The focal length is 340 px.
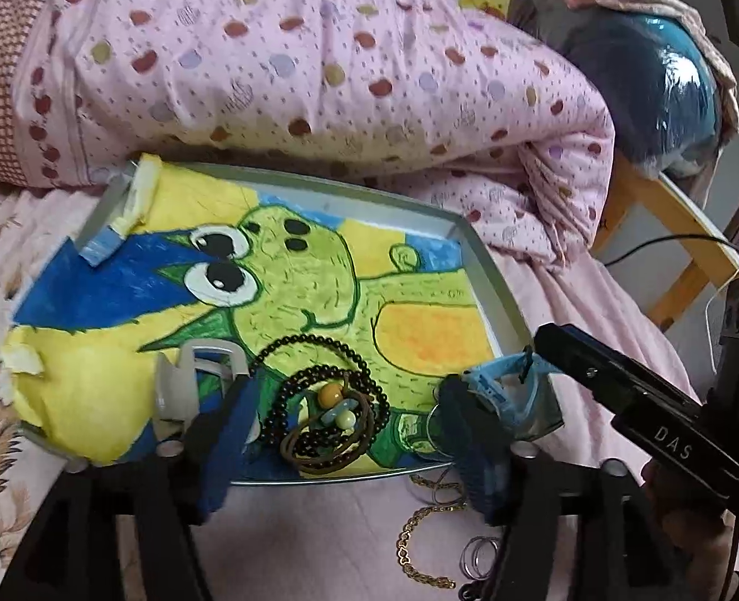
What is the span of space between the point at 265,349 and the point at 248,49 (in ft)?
0.716

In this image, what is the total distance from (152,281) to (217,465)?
18.7 centimetres

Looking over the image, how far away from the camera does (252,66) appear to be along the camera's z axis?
19.6 cm

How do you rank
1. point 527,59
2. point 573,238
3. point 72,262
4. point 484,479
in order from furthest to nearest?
1. point 573,238
2. point 527,59
3. point 72,262
4. point 484,479

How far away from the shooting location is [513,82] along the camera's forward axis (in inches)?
9.97

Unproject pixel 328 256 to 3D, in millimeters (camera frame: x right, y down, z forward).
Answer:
(-35, -38, 290)

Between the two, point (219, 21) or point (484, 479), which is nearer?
point (484, 479)

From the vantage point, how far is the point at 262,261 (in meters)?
0.260

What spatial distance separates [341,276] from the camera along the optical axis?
28.1 centimetres

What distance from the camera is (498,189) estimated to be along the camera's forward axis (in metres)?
0.395

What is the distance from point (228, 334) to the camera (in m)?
0.207

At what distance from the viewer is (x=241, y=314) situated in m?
0.221

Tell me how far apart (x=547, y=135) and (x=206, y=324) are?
15.00 inches

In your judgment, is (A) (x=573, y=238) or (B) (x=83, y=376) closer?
(B) (x=83, y=376)

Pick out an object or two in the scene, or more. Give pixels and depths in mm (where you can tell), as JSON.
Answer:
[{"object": "gold chain", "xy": [404, 541]}, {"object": "grey watch", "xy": [191, 385], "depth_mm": 147}, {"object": "wooden bed rail", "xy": [677, 228]}, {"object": "black bead bracelet", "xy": [326, 408]}, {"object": "rolled pink dotted quilt", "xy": [286, 56], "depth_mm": 204}, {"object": "grey tray", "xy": [487, 274], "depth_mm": 327}]

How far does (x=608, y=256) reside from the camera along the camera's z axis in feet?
1.576

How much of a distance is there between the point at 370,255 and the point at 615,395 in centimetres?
23.6

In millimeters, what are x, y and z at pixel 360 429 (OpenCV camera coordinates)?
(-5, 75, 189)
